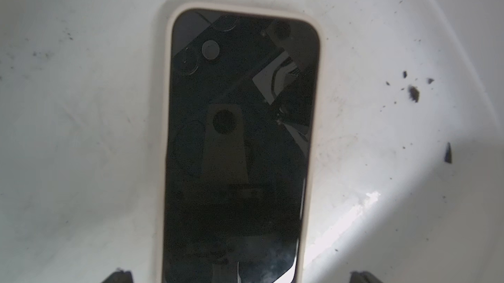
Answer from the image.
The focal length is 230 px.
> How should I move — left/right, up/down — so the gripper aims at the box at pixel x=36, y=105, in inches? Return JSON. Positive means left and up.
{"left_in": 3.7, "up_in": 2.1}
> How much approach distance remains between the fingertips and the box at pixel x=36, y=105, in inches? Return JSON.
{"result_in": 1.7}
